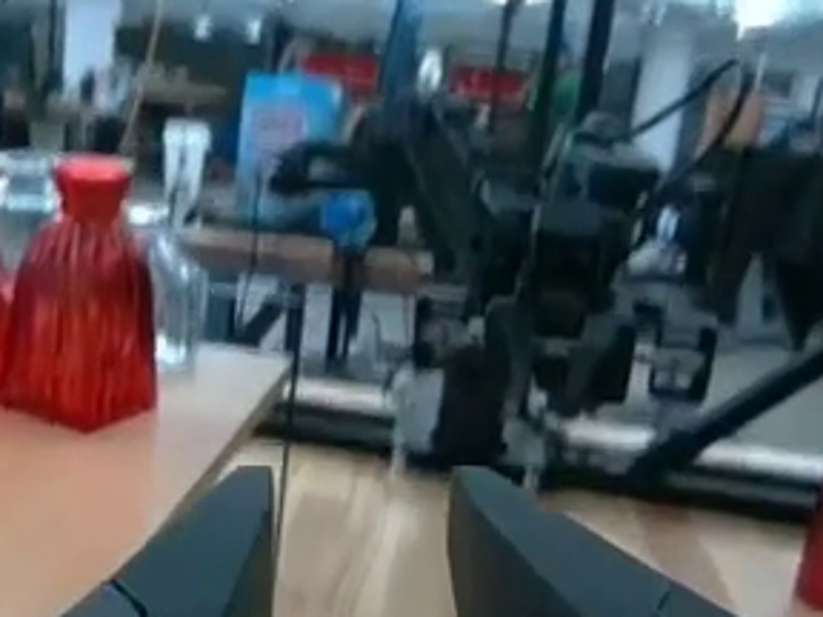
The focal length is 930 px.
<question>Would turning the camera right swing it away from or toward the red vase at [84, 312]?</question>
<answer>Away from.</answer>
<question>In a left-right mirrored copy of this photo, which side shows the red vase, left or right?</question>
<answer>Right.</answer>
